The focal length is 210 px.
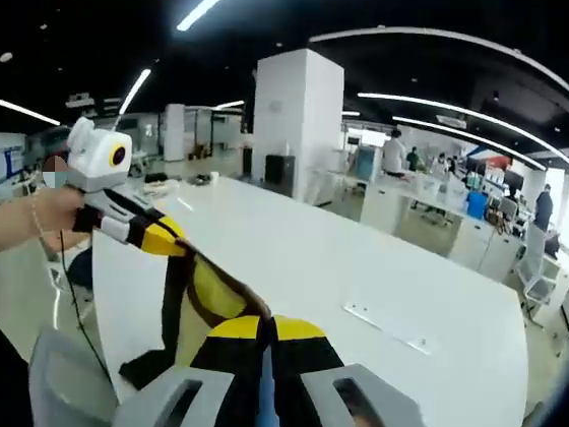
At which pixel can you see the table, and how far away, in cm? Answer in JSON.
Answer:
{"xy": [374, 272], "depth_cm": 68.5}

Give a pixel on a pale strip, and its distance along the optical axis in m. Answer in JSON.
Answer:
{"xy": [388, 327], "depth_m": 0.451}

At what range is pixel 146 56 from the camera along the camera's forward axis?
7.958 ft

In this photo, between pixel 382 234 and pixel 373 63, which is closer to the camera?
pixel 382 234

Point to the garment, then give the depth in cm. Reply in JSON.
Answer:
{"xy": [210, 287], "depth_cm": 15.5}

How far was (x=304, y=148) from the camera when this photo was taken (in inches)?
112.67

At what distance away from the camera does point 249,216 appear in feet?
3.545

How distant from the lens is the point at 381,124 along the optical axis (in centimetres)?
567.7

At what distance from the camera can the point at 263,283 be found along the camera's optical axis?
60.6 centimetres

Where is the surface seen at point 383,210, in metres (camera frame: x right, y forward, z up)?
(1.115, 2.248, 0.036)

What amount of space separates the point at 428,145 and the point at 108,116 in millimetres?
9726

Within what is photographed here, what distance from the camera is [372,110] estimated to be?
5.556m

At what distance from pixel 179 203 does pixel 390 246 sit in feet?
3.789

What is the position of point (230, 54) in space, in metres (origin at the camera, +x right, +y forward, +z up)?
(-0.880, 2.942, 2.809)

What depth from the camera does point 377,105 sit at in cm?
520.7

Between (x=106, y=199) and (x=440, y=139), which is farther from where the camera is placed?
(x=440, y=139)

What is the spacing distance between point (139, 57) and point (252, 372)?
14.467 ft

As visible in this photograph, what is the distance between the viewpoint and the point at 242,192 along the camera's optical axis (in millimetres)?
1471

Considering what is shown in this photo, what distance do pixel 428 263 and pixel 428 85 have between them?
162.65 inches

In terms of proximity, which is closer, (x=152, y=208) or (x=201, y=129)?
(x=152, y=208)
